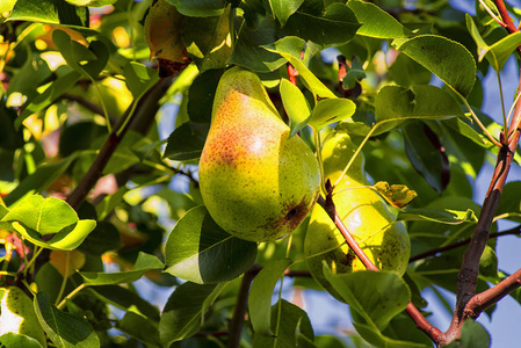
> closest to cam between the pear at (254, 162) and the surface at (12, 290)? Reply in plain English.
That's the pear at (254, 162).
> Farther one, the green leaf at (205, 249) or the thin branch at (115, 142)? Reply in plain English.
That's the thin branch.
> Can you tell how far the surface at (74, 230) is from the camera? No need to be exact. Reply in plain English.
Maybe 584 mm.
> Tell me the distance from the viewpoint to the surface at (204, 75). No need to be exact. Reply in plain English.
The surface at (204, 75) sits about 636 mm away.
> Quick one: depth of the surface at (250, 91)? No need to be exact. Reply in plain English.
It's 577 mm away.
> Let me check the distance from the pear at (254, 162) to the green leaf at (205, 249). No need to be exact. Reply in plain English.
Close to 90 mm.
